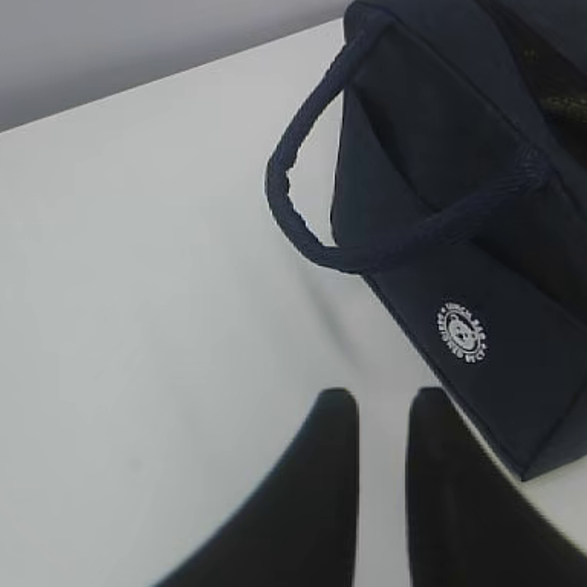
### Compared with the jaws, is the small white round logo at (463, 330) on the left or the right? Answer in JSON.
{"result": "right"}

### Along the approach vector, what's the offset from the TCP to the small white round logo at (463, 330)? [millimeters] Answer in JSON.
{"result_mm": 234}

